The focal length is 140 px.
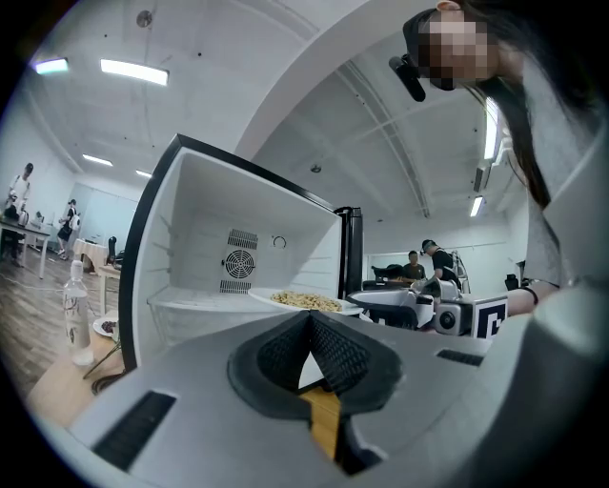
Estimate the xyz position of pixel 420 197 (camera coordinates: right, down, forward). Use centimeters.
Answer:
(335.1, -133.3, 336.8)

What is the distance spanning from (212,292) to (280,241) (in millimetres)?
258

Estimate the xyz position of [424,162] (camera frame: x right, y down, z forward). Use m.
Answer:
(2.511, -1.708, 2.235)

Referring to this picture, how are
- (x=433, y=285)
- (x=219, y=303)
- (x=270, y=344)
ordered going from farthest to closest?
(x=219, y=303), (x=433, y=285), (x=270, y=344)

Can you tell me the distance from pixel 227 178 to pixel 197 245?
8.15 inches

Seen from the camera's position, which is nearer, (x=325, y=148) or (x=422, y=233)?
(x=325, y=148)

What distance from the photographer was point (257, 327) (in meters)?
0.079

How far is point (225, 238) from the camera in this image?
370mm

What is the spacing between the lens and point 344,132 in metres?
2.101

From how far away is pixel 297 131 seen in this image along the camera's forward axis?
2.179 meters

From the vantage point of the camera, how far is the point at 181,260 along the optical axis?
291 mm

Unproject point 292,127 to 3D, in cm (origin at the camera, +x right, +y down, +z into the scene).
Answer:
(-22.1, -205.6, 211.1)

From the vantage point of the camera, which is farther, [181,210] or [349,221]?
[349,221]

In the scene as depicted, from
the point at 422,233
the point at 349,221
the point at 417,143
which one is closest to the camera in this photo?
the point at 349,221

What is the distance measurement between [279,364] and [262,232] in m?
0.405

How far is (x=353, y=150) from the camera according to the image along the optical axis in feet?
8.051

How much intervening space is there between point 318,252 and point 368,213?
4.887 metres

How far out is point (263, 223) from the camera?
42.1 cm

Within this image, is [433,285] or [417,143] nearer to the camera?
[433,285]

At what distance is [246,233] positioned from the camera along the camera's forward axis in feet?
1.344

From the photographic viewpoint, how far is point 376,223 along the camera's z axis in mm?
5242

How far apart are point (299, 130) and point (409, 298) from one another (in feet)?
9.574

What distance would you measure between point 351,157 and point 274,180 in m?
3.101
